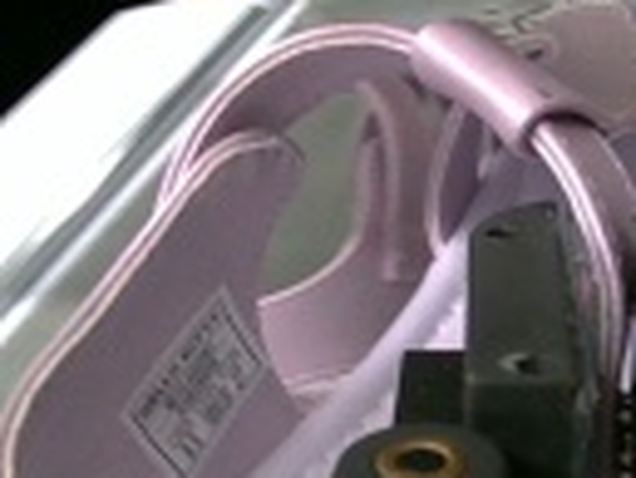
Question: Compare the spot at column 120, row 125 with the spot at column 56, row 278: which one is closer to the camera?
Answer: spot at column 56, row 278

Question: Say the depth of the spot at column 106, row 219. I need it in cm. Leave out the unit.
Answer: 41.3

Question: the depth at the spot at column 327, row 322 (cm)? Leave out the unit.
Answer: 18.9

